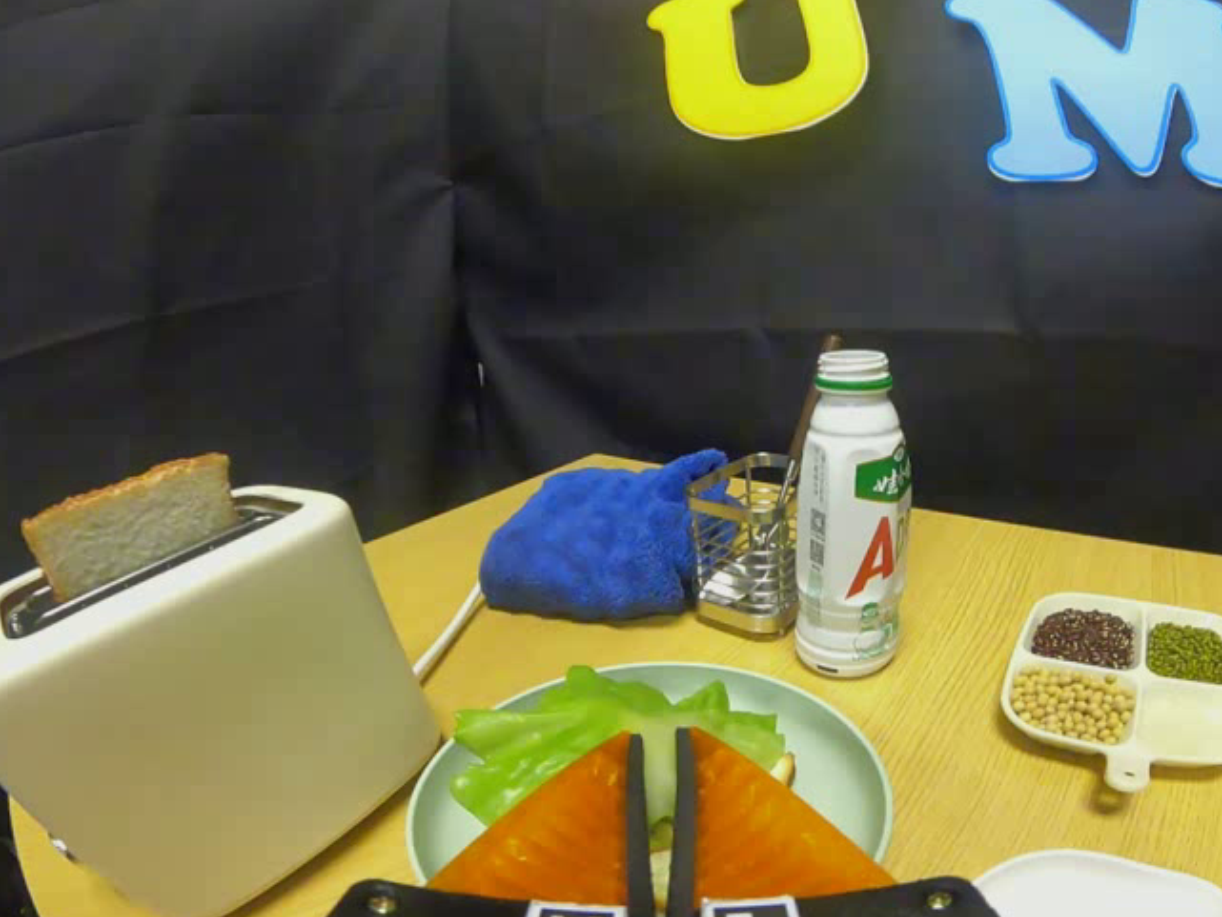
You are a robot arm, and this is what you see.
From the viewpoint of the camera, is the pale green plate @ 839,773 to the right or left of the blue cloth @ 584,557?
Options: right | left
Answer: right
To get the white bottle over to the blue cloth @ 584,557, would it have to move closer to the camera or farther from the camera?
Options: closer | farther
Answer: farther
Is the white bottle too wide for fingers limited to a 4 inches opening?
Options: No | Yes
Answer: No
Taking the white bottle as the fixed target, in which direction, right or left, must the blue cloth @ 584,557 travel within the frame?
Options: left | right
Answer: right
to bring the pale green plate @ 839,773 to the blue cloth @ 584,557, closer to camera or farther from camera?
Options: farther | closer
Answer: farther
